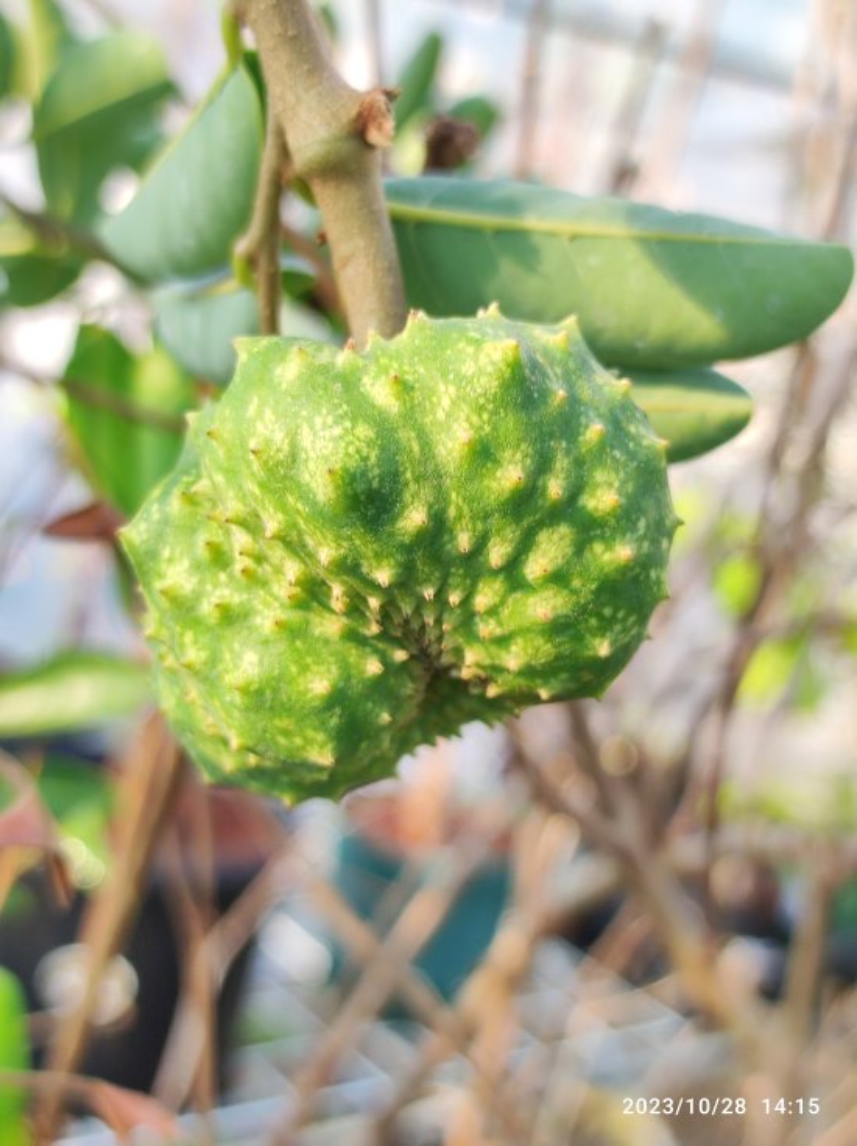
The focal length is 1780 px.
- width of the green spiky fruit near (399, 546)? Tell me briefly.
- The green spiky fruit near (399, 546) has a width of 10.0 cm.
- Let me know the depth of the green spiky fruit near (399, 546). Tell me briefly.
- The depth of the green spiky fruit near (399, 546) is 32.6 cm.
